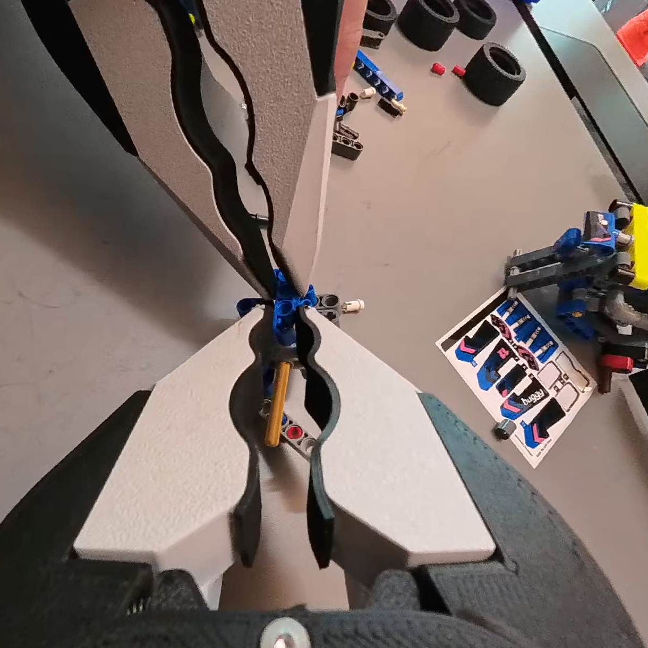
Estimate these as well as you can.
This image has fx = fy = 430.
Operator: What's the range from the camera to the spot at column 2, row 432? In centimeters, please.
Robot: Close to 13.2 centimeters.
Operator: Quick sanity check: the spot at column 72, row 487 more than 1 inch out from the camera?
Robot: yes
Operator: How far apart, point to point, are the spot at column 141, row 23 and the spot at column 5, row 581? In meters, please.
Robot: My estimate is 0.131 meters.
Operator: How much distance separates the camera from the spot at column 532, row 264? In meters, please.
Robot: The camera is 0.276 meters from the spot at column 532, row 264.
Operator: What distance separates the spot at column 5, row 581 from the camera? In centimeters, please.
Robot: About 5.3 centimeters from the camera.
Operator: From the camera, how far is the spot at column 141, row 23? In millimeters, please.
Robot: Its depth is about 114 millimeters.
